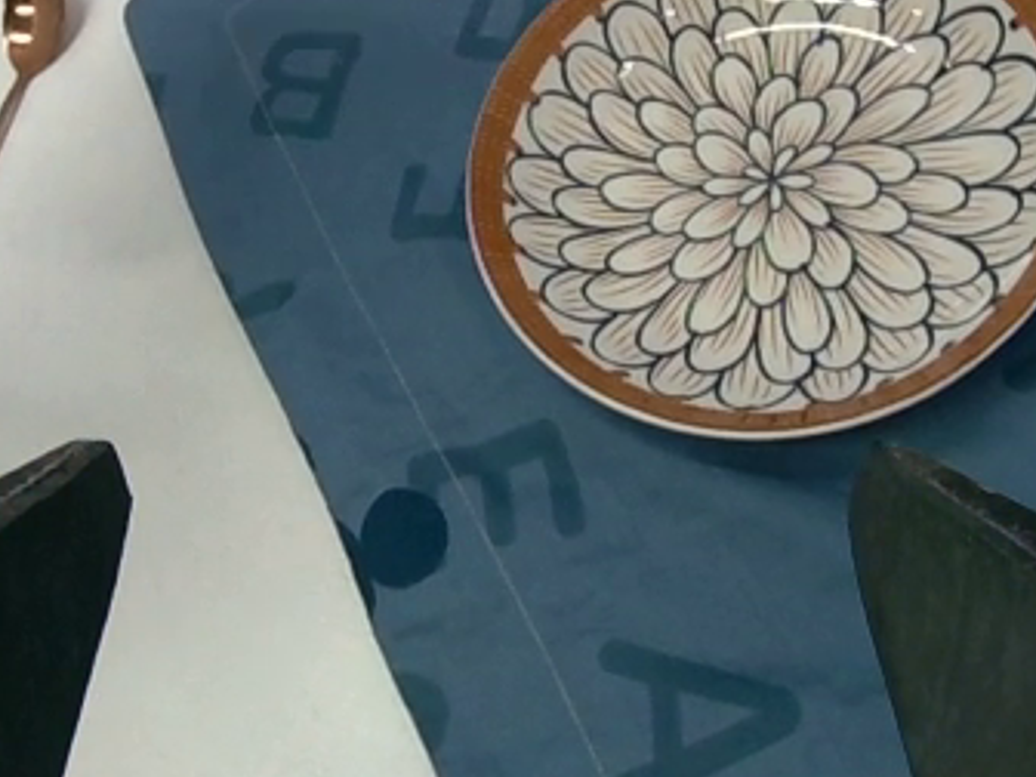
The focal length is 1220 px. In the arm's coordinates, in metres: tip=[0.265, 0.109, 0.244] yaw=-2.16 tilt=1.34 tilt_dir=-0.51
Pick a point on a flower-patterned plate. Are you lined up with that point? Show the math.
Flower-patterned plate: pixel (787, 158)
Spot straight below the gripper: (765, 728)
Gap right in the picture ≈ 0.028 m
Gap up in the picture ≈ 0.187 m
Picture right, in the arm's axes = (cos(yaw), sin(yaw)) = (cos(-2.16), sin(-2.16)) = (-0.556, -0.831)
Picture up, in the arm's axes = (-sin(yaw), cos(yaw)) = (0.831, -0.556)
Move = gap right * picture right + gap up * picture up = 0.028 * (-0.556, -0.831) + 0.187 * (0.831, -0.556) = (0.140, -0.127) m
New position = tip + move = (0.265, 0.109) + (0.140, -0.127) = (0.405, -0.018) m
Length of the move = sqrt(0.140^2 + (-0.127)^2) = 0.189 m
Lined up (within 0.02 m)? 0.189 >= 0.02, so no
